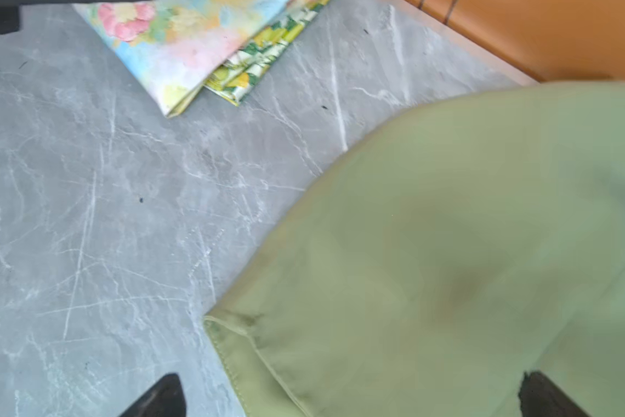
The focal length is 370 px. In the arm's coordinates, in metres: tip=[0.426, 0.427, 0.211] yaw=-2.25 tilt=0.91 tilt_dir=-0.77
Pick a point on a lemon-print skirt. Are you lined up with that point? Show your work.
Lemon-print skirt: at (272, 39)
Going straight down, the gripper lands at: (318, 376)
Gap right in the image ≈ -0.055 m
Gap up in the image ≈ 0.273 m
Image right, in the arm's axes = (cos(yaw), sin(yaw)) = (cos(-2.25), sin(-2.25)) = (-0.628, -0.778)
Image up, in the arm's axes = (-sin(yaw), cos(yaw)) = (0.778, -0.628)
Move = gap right × image right + gap up × image up = -0.055 × (-0.628, -0.778) + 0.273 × (0.778, -0.628) = (0.247, -0.129) m
New position = tip + move = (0.426, 0.427) + (0.247, -0.129) = (0.673, 0.298) m
Distance to move = √(0.247² + (-0.129)²) = 0.279 m
Lined up (within 0.02 m)? 0.279 ≥ 0.02, so no
